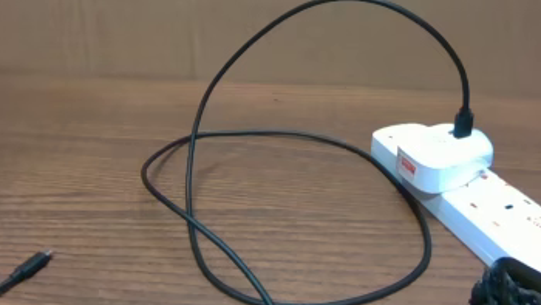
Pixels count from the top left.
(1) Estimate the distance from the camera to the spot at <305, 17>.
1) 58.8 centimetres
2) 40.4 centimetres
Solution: 1)
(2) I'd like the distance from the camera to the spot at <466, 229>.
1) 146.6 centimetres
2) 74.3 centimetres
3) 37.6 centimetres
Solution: 3)
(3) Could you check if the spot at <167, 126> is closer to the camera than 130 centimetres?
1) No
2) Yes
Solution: 2)
